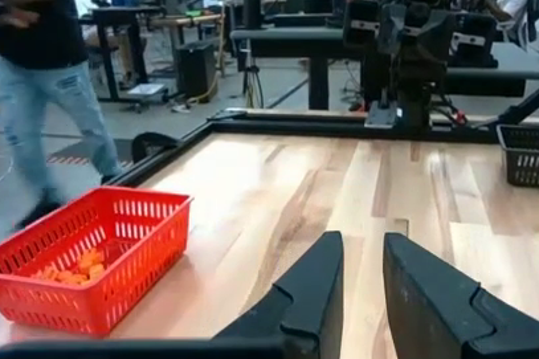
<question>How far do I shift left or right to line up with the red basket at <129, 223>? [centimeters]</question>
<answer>21.0 cm to the left</answer>
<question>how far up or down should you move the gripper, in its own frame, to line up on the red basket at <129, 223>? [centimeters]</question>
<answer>13.7 cm down</answer>
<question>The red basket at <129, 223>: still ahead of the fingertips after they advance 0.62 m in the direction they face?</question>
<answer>no</answer>
